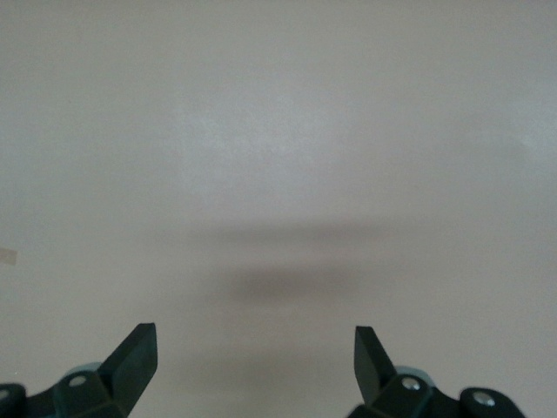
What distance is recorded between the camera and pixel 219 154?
20.30 inches

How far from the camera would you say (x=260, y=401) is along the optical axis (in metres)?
0.557

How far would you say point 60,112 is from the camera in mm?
502

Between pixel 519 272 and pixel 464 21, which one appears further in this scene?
pixel 519 272

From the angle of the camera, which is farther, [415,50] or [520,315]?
[520,315]

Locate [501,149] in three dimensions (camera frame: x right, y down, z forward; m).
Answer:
(0.350, -0.097, 0.529)

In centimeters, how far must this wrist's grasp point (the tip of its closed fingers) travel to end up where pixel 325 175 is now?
38.6

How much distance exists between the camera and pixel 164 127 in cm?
50.9

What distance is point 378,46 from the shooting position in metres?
0.507

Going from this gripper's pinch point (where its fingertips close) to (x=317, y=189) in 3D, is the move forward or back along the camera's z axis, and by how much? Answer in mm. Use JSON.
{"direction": "forward", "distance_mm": 362}

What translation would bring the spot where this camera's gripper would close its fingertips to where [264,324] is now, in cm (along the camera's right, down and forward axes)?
(-1.6, 12.5, 38.0)

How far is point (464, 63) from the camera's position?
514mm

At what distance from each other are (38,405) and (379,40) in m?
0.560

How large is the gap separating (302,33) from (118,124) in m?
0.309

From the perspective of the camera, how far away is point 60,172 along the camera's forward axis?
511mm

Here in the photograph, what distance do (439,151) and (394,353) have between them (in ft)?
1.104

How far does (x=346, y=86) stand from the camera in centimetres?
51.2

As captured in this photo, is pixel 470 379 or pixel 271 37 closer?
pixel 271 37

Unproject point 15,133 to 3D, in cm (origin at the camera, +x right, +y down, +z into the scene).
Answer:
(-40.1, -11.6, 50.3)

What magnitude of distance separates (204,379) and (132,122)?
424mm

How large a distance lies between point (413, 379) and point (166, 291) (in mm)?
489

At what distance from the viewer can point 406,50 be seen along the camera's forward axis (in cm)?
51.0

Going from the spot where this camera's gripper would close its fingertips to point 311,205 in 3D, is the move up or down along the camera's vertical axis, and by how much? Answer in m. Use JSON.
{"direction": "up", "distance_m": 0.067}

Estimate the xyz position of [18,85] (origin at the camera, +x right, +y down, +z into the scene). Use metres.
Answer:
(-0.390, -0.186, 0.497)

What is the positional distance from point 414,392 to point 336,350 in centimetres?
48.8
